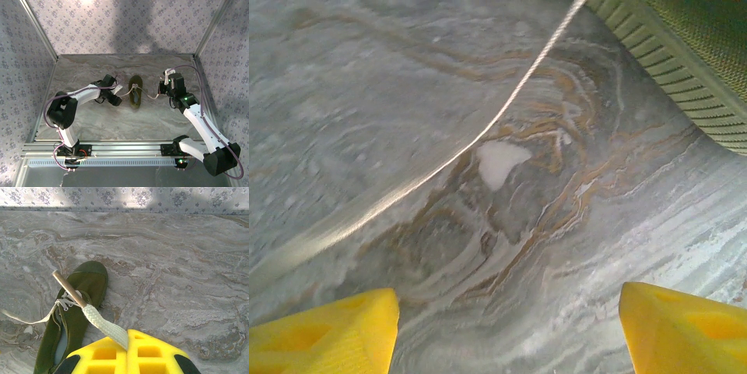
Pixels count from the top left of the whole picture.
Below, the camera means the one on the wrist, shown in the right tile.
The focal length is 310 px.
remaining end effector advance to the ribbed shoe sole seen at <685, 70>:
4 cm.
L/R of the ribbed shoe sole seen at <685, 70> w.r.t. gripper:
Right.
